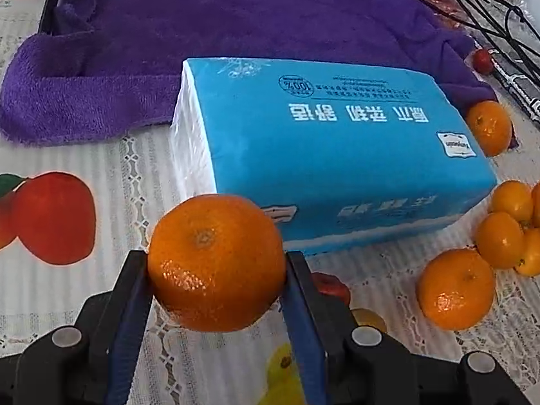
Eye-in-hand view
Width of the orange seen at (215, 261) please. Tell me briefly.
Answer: About 1.4 inches.
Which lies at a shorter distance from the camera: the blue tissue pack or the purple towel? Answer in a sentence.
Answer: The blue tissue pack is nearer.
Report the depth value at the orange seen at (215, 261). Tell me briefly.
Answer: Close to 3.8 inches.
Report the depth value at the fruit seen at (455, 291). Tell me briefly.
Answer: Looks like 6.1 inches.
